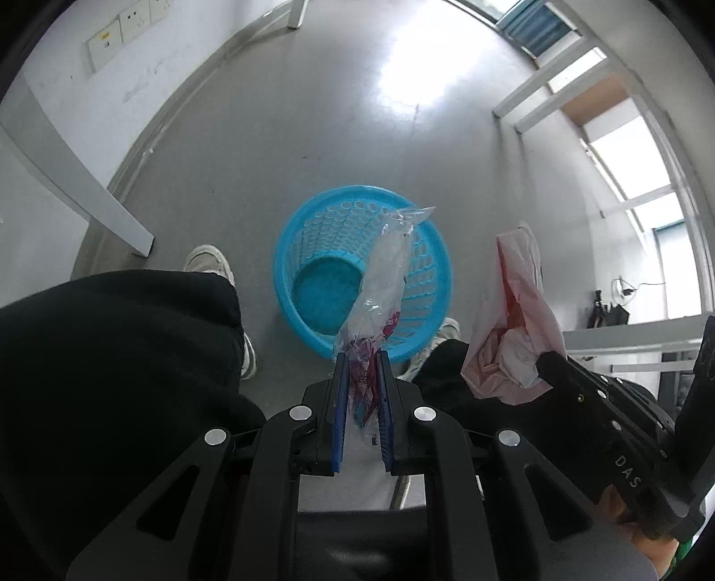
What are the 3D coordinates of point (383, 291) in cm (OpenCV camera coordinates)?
(1.1, -0.3, 13.4)

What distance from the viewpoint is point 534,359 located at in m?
0.14

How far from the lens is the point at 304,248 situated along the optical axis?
0.48 metres

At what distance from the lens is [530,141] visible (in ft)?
3.48

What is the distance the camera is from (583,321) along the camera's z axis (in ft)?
3.22

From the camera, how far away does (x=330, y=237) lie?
1.696 feet

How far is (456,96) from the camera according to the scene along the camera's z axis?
35.87 inches

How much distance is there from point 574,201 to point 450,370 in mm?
1404

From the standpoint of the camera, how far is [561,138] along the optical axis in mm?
1305

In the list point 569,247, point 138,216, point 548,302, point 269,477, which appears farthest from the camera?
point 569,247

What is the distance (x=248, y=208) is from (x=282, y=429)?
60.5cm

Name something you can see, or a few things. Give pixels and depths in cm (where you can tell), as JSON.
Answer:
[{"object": "blue basket", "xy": [313, 250]}, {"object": "grey floor", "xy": [313, 148], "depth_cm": 64.7}]

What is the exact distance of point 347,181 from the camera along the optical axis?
2.183 ft

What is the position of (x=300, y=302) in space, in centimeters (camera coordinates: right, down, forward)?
(-13.2, 1.2, 58.7)

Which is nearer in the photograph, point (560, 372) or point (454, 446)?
point (454, 446)

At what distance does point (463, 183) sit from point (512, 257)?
78.8 cm

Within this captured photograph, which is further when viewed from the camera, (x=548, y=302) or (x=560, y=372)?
(x=548, y=302)

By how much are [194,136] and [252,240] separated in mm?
361
